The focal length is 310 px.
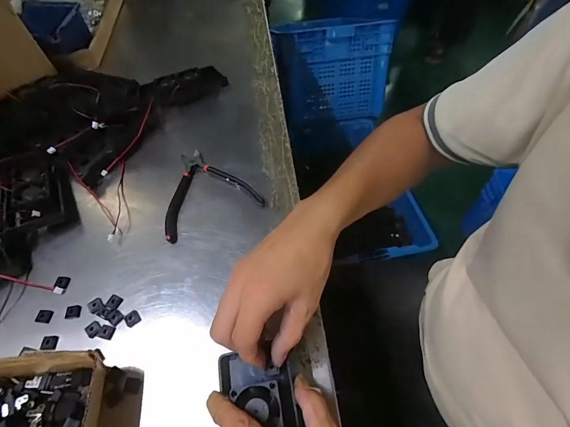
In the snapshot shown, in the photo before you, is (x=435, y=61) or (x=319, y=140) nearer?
(x=319, y=140)

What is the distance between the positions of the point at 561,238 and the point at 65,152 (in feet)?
1.890

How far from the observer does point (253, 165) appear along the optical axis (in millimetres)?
450

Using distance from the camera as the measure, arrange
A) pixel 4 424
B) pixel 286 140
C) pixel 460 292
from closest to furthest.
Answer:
pixel 4 424, pixel 460 292, pixel 286 140

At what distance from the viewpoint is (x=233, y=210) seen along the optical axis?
403mm

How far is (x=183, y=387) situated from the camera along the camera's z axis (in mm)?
309

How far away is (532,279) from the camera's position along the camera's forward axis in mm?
268

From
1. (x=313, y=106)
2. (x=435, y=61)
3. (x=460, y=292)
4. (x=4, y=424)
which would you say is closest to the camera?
(x=4, y=424)

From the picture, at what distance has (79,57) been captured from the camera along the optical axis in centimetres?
60.5

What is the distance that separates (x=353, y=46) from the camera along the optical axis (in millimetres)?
1054

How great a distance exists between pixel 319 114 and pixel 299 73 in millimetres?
162

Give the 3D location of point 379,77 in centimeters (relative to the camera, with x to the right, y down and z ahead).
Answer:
(33.3, -48.3, 110.5)

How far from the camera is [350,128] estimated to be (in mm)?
1233

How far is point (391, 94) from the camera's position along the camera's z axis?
1.947 meters

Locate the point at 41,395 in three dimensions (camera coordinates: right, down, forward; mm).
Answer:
(-216, 161, 275)

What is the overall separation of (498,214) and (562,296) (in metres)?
0.085

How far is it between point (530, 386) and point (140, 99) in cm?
64.6

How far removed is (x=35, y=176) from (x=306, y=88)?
3.066ft

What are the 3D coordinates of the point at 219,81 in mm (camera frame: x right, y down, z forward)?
(-115, -232, 546)

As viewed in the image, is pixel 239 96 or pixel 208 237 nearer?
pixel 208 237

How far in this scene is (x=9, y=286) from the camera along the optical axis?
0.357 meters

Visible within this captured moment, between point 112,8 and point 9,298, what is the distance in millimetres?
798

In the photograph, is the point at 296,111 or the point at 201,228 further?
the point at 296,111
